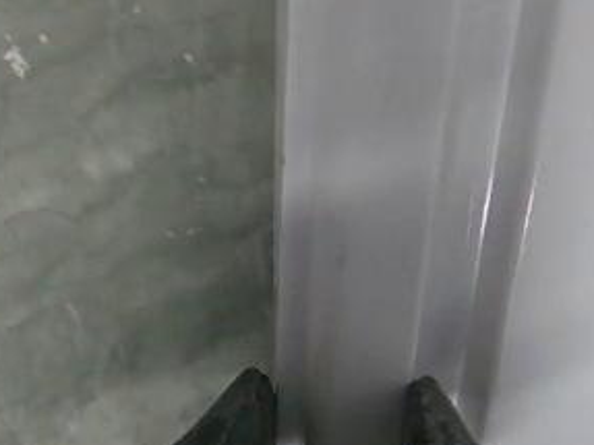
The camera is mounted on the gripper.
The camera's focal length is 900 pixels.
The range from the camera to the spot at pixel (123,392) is 157 millimetres.
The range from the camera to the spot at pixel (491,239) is 153 millimetres.
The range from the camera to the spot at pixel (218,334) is 156 millimetres.
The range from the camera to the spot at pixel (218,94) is 140 millimetres.
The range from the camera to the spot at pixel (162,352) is 155 millimetres.
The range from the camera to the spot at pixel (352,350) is 152 millimetres.
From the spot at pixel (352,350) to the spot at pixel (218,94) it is 48 millimetres.
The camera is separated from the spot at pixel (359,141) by 141 millimetres.
